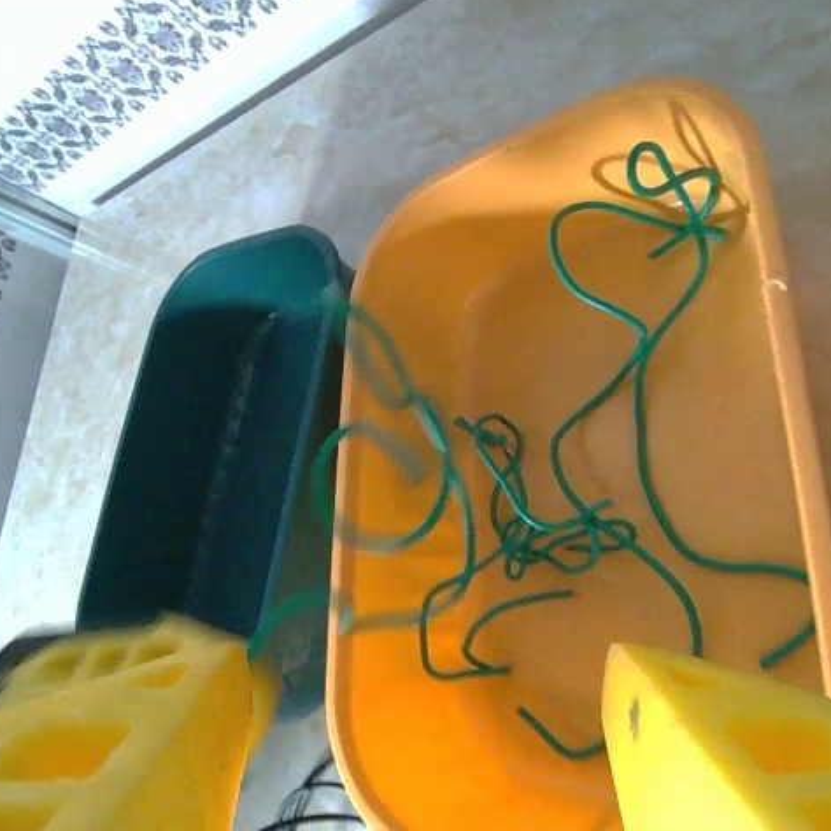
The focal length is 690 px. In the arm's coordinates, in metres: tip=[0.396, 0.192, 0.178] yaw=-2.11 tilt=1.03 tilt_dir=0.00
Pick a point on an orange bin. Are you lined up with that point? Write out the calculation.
Orange bin: at (738, 290)
Spot straight below the gripper: (772, 682)
Error right in the picture ≈ 0.013 m, after correcting for the viewing angle (in raw pixels, the point is left of the landing spot)
Error up in the picture ≈ 0.132 m
Picture right, in the arm's axes = (cos(yaw), sin(yaw)) = (cos(-2.11), sin(-2.11)) = (-0.513, -0.858)
Picture up, in the arm's axes = (-sin(yaw), cos(yaw)) = (0.858, -0.513)
Move = error right · picture right + error up · picture up = 0.013 · (-0.513, -0.858) + 0.132 · (0.858, -0.513) = (0.107, -0.079) m
Goal = tip + move = (0.396, 0.192) + (0.107, -0.079) = (0.503, 0.113) m
Length of the move = √(0.107² + (-0.079)²) = 0.133 m
Lined up (within 0.02 m)? 0.133 ≥ 0.02, so no
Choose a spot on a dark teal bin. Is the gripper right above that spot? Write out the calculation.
Dark teal bin: at (213, 428)
Spot straight below the gripper: (772, 682)
Error right in the picture ≈ -0.289 m
Error up in the picture ≈ 0.149 m
Picture right, in the arm's axes = (cos(yaw), sin(yaw)) = (cos(-2.11), sin(-2.11)) = (-0.513, -0.858)
Picture up, in the arm's axes = (-sin(yaw), cos(yaw)) = (0.858, -0.513)
Move = error right · picture right + error up · picture up = -0.289 · (-0.513, -0.858) + 0.149 · (0.858, -0.513) = (0.276, 0.172) m
Goal = tip + move = (0.396, 0.192) + (0.276, 0.172) = (0.672, 0.364) m
Length of the move = √(0.276² + 0.172²) = 0.325 m
Lined up (within 0.02 m)? 0.325 ≥ 0.02, so no
